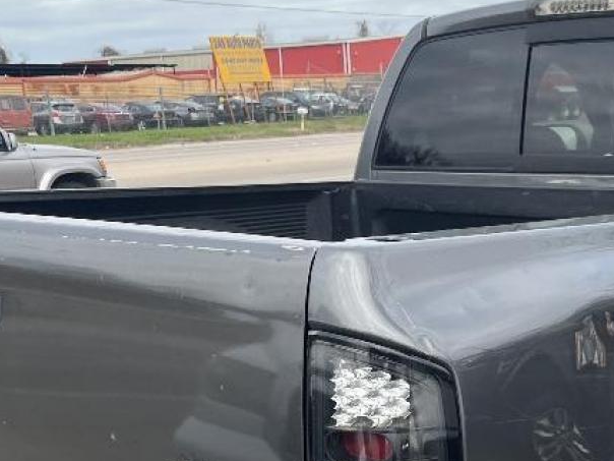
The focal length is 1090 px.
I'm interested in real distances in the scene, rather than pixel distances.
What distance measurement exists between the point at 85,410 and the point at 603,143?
7.03ft

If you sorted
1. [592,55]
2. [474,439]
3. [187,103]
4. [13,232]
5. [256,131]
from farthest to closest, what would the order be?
[187,103] > [256,131] > [592,55] > [13,232] > [474,439]

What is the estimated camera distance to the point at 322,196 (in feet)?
14.0

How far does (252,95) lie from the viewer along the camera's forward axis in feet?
210

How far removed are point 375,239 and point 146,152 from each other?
33678mm

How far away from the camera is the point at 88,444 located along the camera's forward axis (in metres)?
2.01

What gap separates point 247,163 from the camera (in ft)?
87.0

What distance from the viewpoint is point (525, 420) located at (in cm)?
174

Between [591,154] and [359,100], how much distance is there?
6025 centimetres

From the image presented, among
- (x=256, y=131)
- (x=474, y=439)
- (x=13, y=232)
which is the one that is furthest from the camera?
(x=256, y=131)

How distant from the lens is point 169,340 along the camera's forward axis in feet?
6.08

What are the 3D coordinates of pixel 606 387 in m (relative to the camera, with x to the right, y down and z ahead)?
(0.54, 0.28, 1.89)

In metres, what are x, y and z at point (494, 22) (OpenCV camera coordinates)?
(0.67, -0.74, 3.94)

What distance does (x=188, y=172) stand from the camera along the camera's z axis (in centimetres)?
2386

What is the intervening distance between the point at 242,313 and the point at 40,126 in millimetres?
44361

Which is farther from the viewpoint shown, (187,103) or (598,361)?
(187,103)

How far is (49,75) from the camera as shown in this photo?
228 ft

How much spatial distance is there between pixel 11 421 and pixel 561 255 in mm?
1107

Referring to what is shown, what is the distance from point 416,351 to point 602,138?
83.0 inches

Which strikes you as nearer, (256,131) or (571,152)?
(571,152)

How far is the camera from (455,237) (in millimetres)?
1878

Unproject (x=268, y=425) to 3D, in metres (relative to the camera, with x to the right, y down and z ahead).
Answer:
(-0.06, 0.31, 1.71)

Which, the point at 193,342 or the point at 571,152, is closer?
the point at 193,342
